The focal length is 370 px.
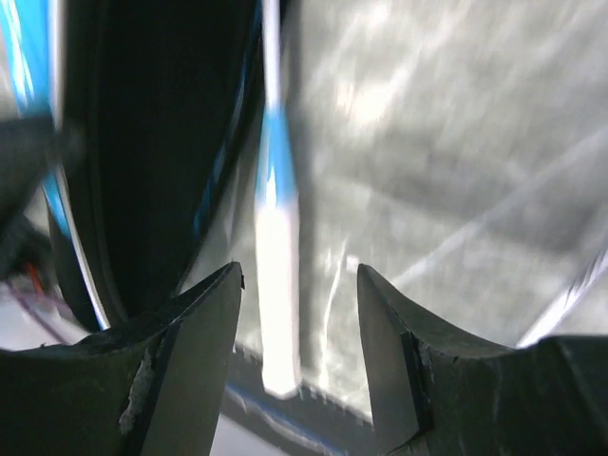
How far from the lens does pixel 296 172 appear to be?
20.9 centimetres

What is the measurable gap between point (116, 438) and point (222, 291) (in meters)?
0.059

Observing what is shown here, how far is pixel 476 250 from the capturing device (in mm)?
187

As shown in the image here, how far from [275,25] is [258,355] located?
0.808ft

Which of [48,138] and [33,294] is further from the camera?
[33,294]

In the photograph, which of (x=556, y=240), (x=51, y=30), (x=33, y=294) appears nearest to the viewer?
(x=51, y=30)

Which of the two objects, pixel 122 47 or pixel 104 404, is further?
pixel 122 47

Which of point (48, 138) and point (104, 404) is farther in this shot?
point (48, 138)

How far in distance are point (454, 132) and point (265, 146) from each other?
0.088 m

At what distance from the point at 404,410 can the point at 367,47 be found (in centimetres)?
14.6

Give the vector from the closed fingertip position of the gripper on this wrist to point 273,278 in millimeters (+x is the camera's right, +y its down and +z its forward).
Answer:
(-17, 13, 75)

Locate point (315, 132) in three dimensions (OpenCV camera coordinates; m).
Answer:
(0.003, -0.048, 0.193)

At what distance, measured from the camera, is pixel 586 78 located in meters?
0.137

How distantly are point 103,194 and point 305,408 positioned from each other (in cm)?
24.4

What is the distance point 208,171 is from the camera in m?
0.216

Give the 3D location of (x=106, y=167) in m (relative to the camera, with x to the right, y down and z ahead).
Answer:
(-0.089, -0.026, 0.162)

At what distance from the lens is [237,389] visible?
348 millimetres

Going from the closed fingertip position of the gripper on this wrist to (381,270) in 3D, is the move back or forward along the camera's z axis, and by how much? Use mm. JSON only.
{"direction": "forward", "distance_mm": 68}

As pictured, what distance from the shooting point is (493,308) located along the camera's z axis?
0.199 meters

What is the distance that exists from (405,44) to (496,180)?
72 millimetres

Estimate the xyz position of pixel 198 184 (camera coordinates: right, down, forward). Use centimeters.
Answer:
(-6.5, -2.4, 21.5)

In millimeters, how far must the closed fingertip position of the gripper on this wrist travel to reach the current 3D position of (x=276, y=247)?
64

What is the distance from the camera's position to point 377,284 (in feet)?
0.386

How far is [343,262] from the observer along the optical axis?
0.226m

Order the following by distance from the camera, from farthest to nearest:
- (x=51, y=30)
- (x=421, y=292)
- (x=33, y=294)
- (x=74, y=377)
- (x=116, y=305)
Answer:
(x=33, y=294) → (x=421, y=292) → (x=116, y=305) → (x=51, y=30) → (x=74, y=377)

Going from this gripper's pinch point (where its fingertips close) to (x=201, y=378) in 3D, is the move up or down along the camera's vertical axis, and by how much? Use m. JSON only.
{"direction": "down", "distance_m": 0.022}

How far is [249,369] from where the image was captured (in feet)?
1.065
